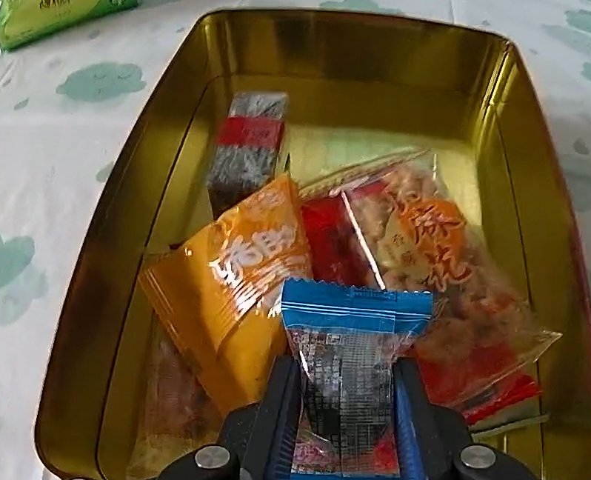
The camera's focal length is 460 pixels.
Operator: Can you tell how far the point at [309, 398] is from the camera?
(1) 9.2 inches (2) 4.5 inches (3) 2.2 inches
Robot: 2
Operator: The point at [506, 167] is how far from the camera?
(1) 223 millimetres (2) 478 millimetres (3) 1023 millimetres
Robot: 1
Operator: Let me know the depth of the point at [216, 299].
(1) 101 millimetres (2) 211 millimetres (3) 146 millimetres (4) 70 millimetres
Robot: 3
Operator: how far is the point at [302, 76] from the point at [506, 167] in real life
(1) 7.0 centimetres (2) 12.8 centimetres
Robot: 2
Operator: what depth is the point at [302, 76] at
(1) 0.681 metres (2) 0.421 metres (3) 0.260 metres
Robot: 3
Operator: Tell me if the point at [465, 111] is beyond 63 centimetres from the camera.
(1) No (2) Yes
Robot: 1
